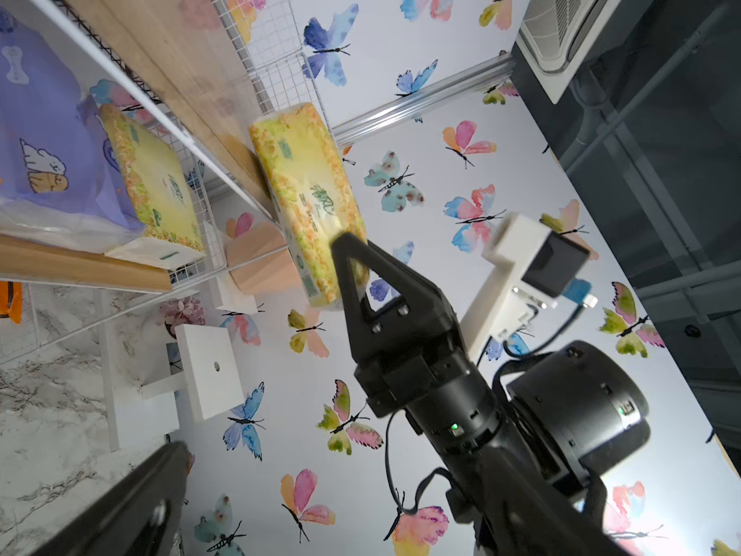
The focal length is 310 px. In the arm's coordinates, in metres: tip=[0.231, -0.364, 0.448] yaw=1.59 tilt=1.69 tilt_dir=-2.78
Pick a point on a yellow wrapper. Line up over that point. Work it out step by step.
Yellow wrapper: at (318, 213)
Spot straight below the gripper: left of the picture
Error right in the picture ≈ -0.080 m, ignoring height (the point only appears right of the landing spot because of the viewpoint)
Error up in the picture ≈ 0.116 m
Picture right, in the arm's axes = (cos(yaw), sin(yaw)) = (cos(1.59), sin(1.59)) = (-0.019, 1.000)
Picture up, in the arm's axes = (-sin(yaw), cos(yaw)) = (-1.000, -0.019)
Move = error right · picture right + error up · picture up = -0.080 · (-0.019, 1.000) + 0.116 · (-1.000, -0.019) = (-0.114, -0.082) m
New position = tip + move = (0.231, -0.364) + (-0.114, -0.082) = (0.117, -0.446) m
Length of the move = √((-0.114)² + (-0.082)²) = 0.140 m
Lined up already (within 0.02 m)? 0.140 ≥ 0.02, so no
